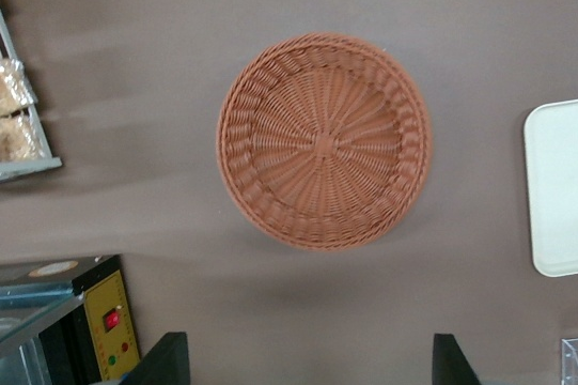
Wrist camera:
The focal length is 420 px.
From this photo, how wide is the basket at (324, 136)? Tell me briefly.
Answer:
roughly 0.289 m
Tell me the distance between the camera and the basket at (324, 136). Tell me briefly.
Answer:
Close to 0.601 m.
